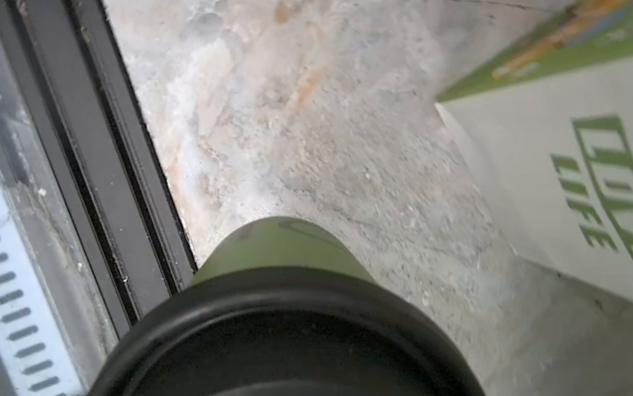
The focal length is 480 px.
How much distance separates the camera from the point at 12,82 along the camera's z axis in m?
0.267

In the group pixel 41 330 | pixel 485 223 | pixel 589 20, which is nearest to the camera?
pixel 589 20

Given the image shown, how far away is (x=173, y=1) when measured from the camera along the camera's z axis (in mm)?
280

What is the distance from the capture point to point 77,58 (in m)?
0.273

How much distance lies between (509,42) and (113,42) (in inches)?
9.40

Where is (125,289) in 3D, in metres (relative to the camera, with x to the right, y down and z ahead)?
(-0.120, 0.054, 0.289)

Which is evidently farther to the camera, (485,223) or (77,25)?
(485,223)

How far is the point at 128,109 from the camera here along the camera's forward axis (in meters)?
0.278

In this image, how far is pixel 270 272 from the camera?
0.088m

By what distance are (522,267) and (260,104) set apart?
19.6 cm

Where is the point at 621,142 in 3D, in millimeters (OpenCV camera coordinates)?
(106, -17, 177)

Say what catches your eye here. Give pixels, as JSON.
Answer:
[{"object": "green cup", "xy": [278, 248]}]

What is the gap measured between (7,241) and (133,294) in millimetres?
78

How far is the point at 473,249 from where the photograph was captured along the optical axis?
316 mm

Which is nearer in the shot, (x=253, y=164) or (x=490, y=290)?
(x=253, y=164)

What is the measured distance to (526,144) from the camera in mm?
228

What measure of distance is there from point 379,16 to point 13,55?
0.213 meters

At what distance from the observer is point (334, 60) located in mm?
296
